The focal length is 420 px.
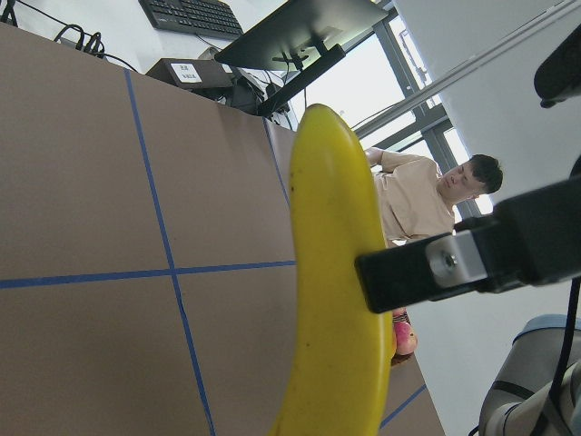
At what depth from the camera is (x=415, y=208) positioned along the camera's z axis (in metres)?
2.10

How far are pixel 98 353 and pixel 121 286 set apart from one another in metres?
0.10

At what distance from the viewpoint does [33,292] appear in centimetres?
50.0

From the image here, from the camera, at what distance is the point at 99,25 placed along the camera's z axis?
3.008ft

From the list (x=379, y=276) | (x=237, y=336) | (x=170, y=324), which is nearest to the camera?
(x=379, y=276)

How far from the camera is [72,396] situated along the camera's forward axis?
0.49m

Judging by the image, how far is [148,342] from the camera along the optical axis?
593 millimetres

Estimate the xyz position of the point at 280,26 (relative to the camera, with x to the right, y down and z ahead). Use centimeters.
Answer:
(-2.4, -44.2, 96.6)

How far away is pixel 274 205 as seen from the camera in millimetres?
991

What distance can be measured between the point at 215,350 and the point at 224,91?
713 mm

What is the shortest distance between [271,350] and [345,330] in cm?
63.9

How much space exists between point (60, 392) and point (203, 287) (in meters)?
0.28

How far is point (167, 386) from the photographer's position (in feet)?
1.93

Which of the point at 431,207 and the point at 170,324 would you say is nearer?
the point at 170,324

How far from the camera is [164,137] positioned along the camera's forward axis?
79.2 centimetres

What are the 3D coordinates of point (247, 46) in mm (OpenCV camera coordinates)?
(-101, -407, 992)

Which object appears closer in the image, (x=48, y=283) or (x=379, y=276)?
(x=379, y=276)

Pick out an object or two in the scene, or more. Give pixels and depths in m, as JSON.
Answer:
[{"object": "person", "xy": [437, 190], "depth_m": 2.093}]
